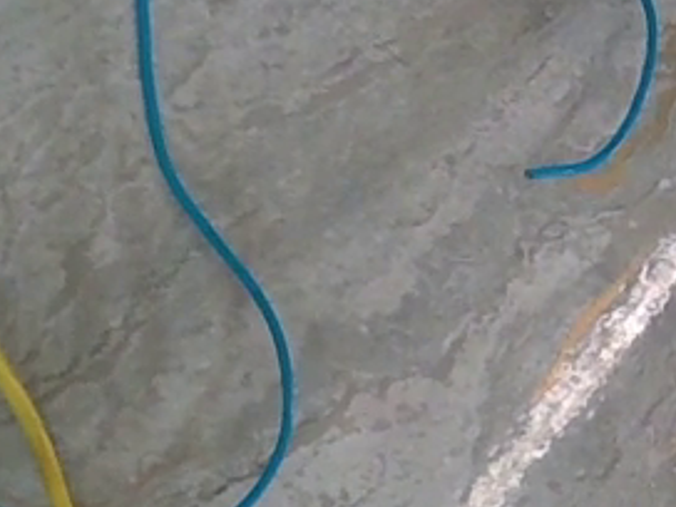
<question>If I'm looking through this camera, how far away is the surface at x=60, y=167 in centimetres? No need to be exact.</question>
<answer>16 cm.</answer>
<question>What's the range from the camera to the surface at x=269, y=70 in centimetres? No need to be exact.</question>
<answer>17 cm.</answer>
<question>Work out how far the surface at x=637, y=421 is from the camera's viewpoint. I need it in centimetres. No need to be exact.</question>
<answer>18 cm.</answer>
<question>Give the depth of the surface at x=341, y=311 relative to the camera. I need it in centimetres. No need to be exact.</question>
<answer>17 cm.</answer>
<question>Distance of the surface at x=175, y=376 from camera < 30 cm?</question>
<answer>Yes.</answer>
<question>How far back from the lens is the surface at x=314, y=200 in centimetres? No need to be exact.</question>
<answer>17 cm.</answer>
